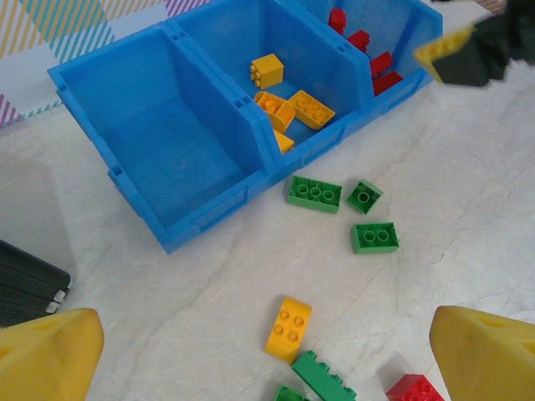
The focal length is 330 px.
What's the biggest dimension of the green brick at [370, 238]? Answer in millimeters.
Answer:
51 millimeters.
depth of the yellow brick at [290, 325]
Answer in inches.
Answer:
13 inches.
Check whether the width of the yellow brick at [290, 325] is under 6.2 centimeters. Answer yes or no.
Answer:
Yes.
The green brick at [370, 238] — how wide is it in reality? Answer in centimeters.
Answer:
3 centimeters.
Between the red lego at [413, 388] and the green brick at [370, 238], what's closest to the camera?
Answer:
The red lego.
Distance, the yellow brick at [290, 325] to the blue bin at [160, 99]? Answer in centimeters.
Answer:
36 centimeters.
